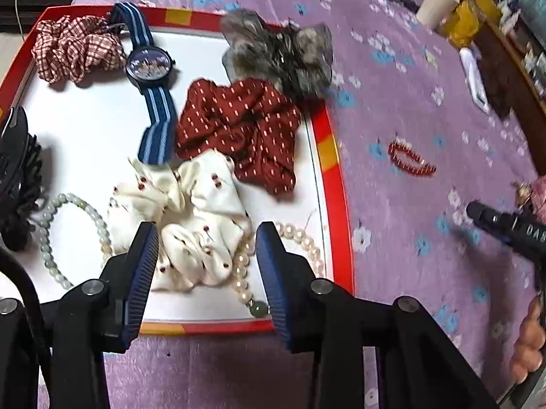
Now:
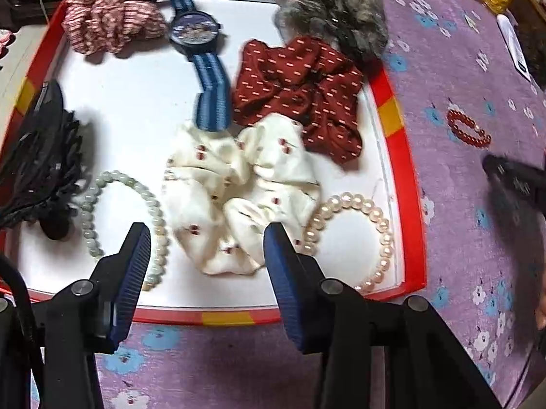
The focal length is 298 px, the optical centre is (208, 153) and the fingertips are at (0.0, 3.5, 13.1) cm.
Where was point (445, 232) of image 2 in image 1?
[382, 260]
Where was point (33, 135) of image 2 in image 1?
out of view
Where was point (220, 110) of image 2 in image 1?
[163, 145]
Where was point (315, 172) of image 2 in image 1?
[246, 204]
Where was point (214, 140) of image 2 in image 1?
[154, 172]
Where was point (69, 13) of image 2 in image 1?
[38, 41]
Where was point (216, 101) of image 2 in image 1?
[160, 136]
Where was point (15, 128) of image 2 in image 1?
out of view
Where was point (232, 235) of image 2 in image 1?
[167, 257]
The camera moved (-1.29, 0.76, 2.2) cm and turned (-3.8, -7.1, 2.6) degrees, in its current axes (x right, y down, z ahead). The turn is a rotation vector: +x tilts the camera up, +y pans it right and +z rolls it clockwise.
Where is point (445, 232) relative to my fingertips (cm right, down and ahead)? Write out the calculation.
Same point in image 1: (382, 260)
Lens distortion: too large to triangulate
Depth by eye ≈ 18.5 cm
Right of the camera ≈ 19.9 cm
Down from the camera ≈ 6.6 cm
From the fingertips = (right, down, depth) - fingertips = (19.9, 6.6, 18.5) - (0.0, 3.5, 13.1) = (19.9, 3.1, 5.4) cm
Between the fingers? no
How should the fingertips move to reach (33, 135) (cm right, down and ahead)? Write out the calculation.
Same point in image 1: out of view, so can't triangulate
Depth by eye ≈ 15.6 cm
Right of the camera ≈ -10.5 cm
Down from the camera ≈ -1.1 cm
From the fingertips = (right, down, depth) - fingertips = (-10.5, -1.1, 15.6) - (0.0, 3.5, 13.1) = (-10.5, -4.6, 2.5) cm
Between the fingers? no
